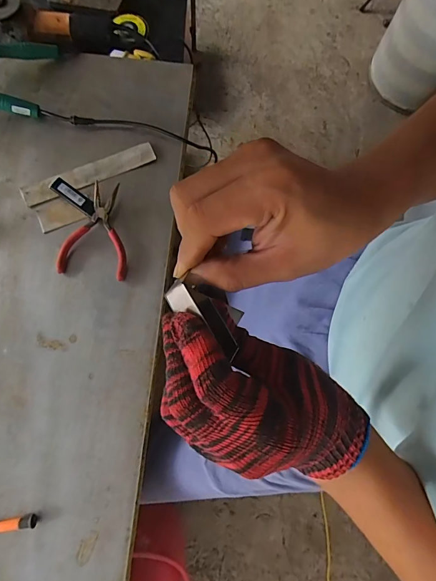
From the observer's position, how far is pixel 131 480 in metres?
0.489

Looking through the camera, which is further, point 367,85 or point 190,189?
point 367,85

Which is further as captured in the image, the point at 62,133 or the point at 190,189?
the point at 62,133

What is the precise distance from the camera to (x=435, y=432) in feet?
0.891

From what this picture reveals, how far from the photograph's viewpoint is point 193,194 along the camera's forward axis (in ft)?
0.671

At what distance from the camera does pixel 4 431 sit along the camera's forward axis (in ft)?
1.607

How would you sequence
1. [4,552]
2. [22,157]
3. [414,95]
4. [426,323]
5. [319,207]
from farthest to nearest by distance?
1. [414,95]
2. [22,157]
3. [4,552]
4. [426,323]
5. [319,207]

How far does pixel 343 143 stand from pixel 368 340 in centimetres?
141.3

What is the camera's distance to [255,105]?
5.077 feet

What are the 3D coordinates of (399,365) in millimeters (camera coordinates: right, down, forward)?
(151, 62, 309)

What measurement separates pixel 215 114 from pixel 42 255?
47.85 inches

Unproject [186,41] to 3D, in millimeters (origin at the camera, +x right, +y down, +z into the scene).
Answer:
(-133, -1062, 1527)

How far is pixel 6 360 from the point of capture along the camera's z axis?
0.510 meters

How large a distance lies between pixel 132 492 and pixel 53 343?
0.225 meters

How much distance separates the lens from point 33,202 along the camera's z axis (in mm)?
568

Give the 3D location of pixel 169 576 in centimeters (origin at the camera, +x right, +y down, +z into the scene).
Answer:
(-10.2, 59.8, 78.8)

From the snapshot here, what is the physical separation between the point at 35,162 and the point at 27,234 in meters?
0.128

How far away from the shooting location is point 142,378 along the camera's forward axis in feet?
1.692

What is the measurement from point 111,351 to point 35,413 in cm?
12.6

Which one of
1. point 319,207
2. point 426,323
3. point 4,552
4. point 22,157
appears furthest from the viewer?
point 22,157

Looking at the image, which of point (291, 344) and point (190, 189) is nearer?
point (190, 189)

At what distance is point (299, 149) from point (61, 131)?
1164 mm

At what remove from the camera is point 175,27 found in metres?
1.109
